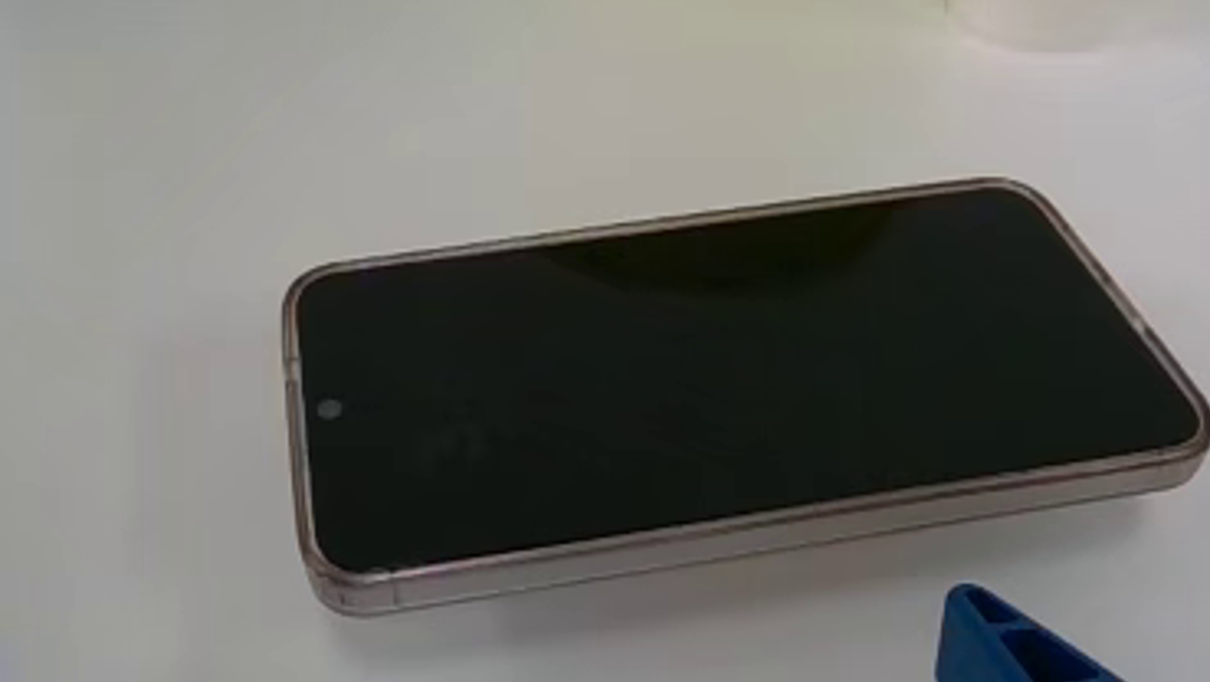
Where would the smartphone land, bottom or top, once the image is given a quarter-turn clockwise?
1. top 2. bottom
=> 2
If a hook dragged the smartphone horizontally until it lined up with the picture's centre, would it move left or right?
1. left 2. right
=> 1
